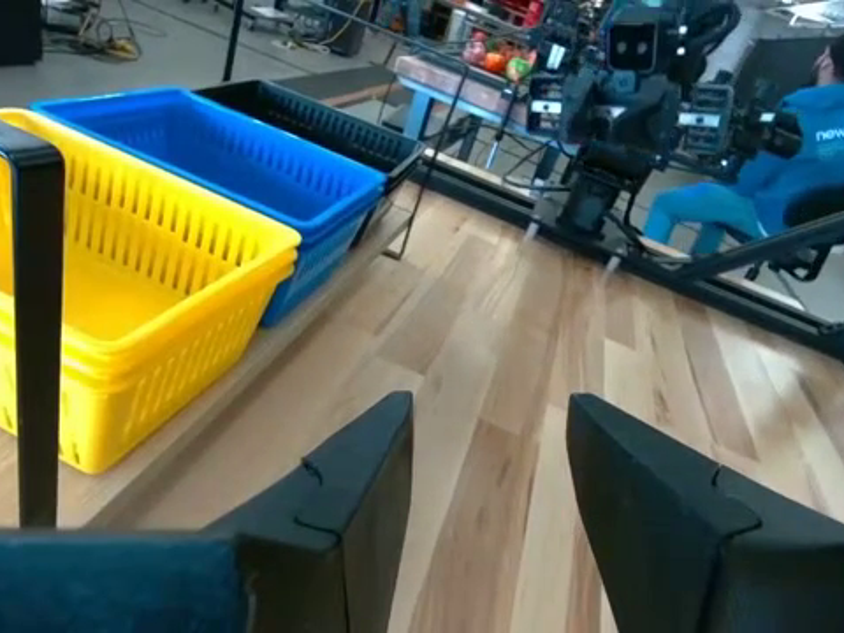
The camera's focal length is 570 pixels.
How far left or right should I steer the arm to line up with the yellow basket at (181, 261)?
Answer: 13.7 centimetres left.
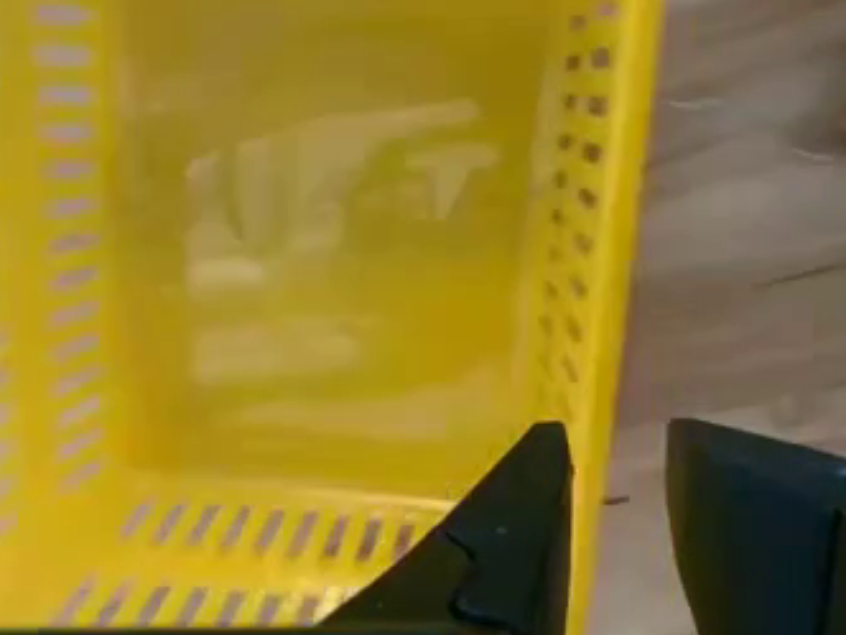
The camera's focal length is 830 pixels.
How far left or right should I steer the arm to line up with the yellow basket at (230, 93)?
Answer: 7.6 centimetres left.
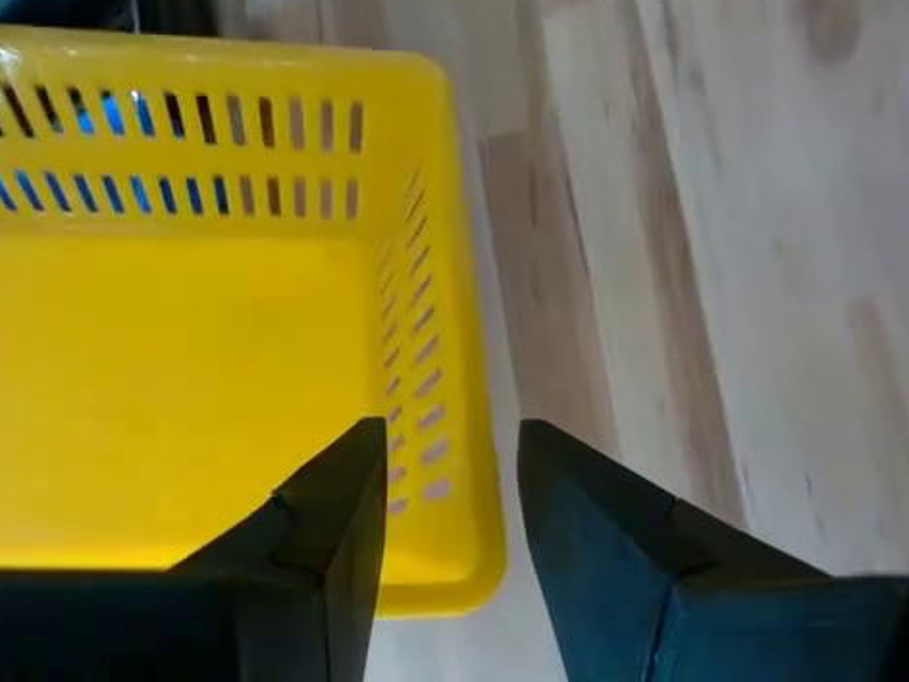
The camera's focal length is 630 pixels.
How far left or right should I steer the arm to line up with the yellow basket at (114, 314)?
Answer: 11.4 centimetres left.
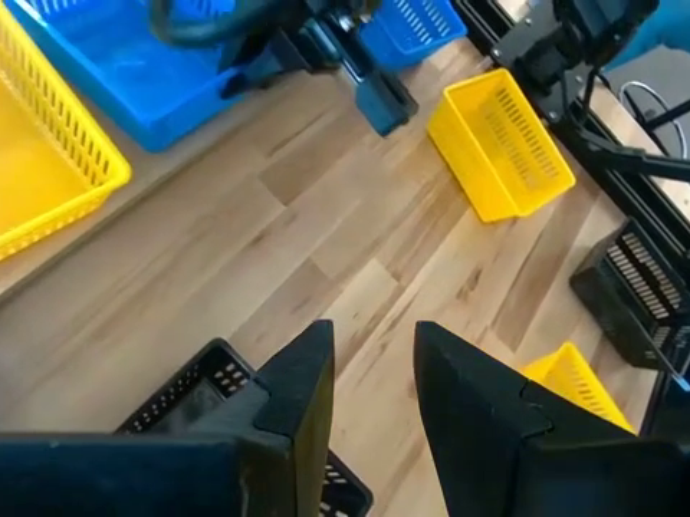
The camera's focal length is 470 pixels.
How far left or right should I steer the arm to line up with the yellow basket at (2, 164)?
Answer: 22.3 centimetres left.
